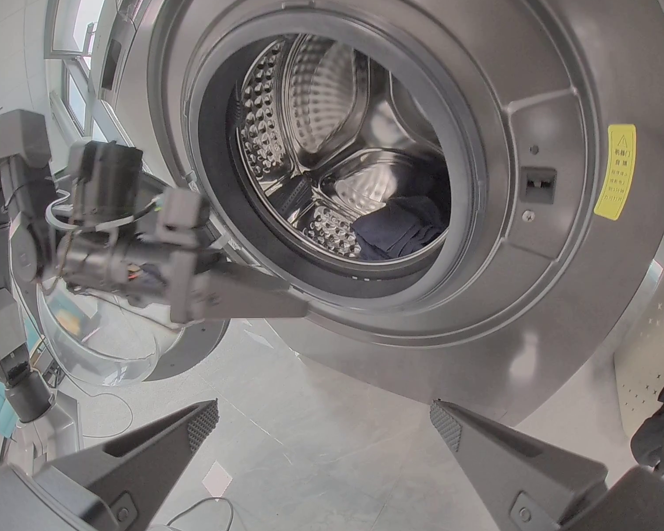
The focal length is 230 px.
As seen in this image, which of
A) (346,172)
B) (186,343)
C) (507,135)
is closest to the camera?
(507,135)

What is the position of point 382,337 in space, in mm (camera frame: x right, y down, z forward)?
(73, 102, 311)

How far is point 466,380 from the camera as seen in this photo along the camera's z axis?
0.27m

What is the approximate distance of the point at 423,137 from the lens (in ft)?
1.20

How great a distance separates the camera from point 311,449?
0.42 meters

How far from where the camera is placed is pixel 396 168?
446 millimetres

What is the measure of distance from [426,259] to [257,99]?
0.45 m

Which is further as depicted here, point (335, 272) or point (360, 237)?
point (360, 237)

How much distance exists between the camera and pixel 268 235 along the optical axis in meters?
0.36

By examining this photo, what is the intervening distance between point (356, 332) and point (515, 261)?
24.6 cm

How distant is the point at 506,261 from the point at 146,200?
1.363ft

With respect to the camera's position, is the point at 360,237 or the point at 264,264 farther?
the point at 360,237

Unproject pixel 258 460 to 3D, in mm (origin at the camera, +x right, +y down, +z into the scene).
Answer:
(-177, 476, 420)

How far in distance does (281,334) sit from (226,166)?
0.43 meters

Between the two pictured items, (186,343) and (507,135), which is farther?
(186,343)

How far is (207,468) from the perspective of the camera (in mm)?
422

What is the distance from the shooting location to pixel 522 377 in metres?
0.21

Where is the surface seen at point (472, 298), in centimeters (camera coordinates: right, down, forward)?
(12.9, 2.8, 19.0)

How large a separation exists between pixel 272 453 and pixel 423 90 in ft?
2.19

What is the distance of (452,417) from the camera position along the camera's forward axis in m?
0.07

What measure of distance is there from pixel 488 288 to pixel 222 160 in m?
0.34

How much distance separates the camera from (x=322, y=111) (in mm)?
432

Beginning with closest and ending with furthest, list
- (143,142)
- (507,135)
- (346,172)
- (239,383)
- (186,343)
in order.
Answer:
(507,135)
(143,142)
(186,343)
(346,172)
(239,383)
